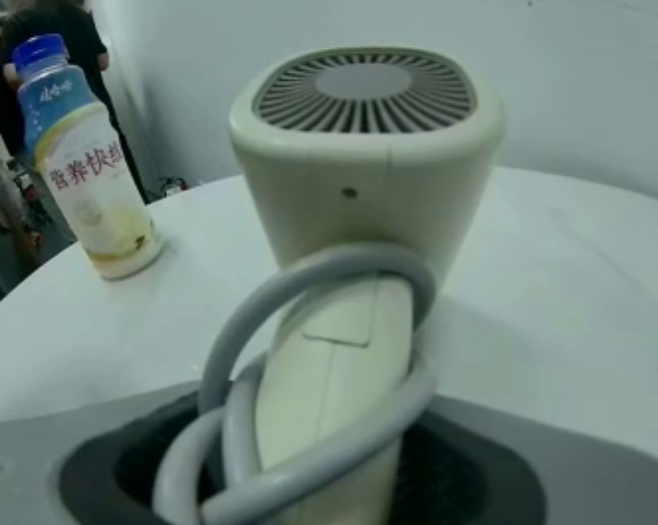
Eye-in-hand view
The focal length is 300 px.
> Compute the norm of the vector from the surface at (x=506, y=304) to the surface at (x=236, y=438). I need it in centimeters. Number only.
16.0
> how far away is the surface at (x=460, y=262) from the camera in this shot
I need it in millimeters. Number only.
197
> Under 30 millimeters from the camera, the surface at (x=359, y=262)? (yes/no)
no
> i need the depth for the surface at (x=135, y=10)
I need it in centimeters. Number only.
99.7
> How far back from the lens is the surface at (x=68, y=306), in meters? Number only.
0.200
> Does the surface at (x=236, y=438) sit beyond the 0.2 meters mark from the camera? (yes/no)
no
